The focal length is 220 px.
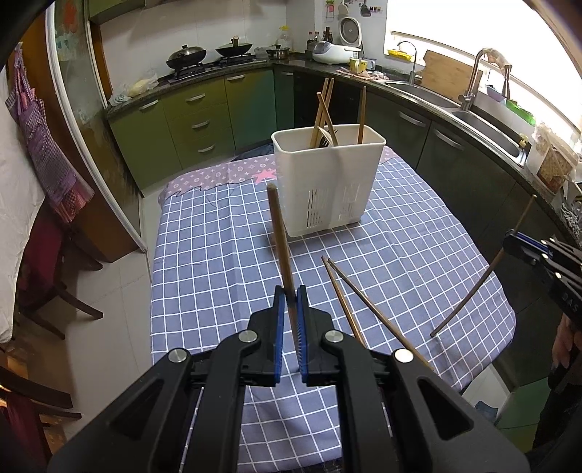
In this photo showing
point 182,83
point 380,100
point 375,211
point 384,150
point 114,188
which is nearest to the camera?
point 375,211

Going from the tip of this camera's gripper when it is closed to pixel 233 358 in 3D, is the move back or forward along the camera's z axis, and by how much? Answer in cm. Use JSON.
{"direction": "back", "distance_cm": 6.4}

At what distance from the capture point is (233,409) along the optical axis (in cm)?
4.4

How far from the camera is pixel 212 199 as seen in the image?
1.407ft

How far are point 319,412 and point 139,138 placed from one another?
5.746 ft

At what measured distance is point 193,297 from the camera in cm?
29.9

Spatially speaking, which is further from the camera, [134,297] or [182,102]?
[182,102]

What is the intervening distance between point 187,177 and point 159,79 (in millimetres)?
1695

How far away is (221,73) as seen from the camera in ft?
3.961

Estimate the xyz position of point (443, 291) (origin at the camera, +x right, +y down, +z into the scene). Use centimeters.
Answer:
(24.7, 8.5, 28.7)

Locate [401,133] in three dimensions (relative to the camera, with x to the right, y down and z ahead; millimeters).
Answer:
(496, -463, 823)

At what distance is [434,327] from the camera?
0.834ft

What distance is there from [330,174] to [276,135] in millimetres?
87

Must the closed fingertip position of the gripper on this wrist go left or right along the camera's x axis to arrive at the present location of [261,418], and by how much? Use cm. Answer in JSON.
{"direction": "left", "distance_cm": 3.2}

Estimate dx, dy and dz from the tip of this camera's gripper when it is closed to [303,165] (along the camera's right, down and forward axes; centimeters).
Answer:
(1.7, -12.0, 12.1)

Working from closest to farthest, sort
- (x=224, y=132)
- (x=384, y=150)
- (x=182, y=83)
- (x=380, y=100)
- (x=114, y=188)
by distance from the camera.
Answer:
(x=384, y=150) → (x=380, y=100) → (x=114, y=188) → (x=182, y=83) → (x=224, y=132)

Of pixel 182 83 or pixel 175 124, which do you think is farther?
pixel 175 124

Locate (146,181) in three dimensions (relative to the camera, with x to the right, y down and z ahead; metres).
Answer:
(-1.145, -0.458, 1.490)

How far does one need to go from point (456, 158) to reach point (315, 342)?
90.6cm

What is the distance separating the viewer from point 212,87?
49.70 inches

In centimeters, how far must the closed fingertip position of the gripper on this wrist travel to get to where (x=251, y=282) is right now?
19.3

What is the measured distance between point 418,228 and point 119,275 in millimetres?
1544

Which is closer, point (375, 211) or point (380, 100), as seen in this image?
point (375, 211)

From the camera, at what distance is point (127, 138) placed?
45.26 inches

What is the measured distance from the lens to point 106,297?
1019 mm

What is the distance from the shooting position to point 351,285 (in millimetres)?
305

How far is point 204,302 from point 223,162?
172.7cm
